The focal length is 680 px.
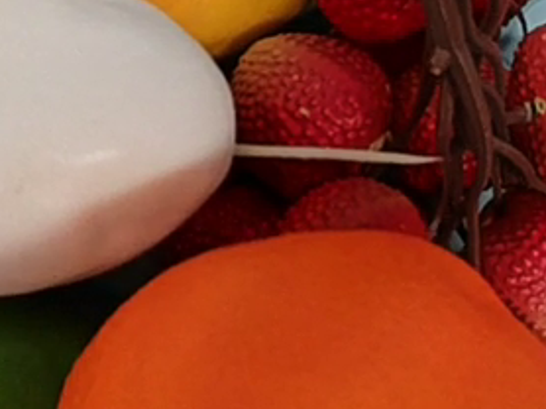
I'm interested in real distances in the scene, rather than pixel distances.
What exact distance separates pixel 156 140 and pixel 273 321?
0.032m

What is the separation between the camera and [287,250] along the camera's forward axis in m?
0.083

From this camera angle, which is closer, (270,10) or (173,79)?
(173,79)

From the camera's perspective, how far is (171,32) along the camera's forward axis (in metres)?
0.098

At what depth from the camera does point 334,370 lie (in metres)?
0.067

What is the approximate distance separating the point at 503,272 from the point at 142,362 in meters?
0.093

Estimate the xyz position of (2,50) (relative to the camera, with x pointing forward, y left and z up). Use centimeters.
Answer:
(8.1, 3.5, 1.9)

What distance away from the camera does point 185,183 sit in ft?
0.314

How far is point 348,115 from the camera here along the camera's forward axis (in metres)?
0.131

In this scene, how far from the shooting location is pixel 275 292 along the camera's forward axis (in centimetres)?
7.6

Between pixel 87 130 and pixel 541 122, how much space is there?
0.302 ft

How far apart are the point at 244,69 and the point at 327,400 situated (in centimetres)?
9.0

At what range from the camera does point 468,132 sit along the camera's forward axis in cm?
11.0

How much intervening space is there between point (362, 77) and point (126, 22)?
58 mm

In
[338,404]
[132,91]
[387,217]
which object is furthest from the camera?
[387,217]

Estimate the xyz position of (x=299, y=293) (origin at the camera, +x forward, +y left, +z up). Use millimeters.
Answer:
(76, -3, -10)

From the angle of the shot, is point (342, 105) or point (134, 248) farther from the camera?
point (342, 105)

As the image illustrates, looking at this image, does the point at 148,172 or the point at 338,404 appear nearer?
the point at 338,404

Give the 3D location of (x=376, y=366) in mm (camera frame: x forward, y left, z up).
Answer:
(68, -10, -17)

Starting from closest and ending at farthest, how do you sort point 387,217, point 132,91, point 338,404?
point 338,404 < point 132,91 < point 387,217

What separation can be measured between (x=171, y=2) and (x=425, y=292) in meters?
0.085

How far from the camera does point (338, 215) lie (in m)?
0.124

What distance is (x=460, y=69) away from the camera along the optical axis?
9.9 centimetres
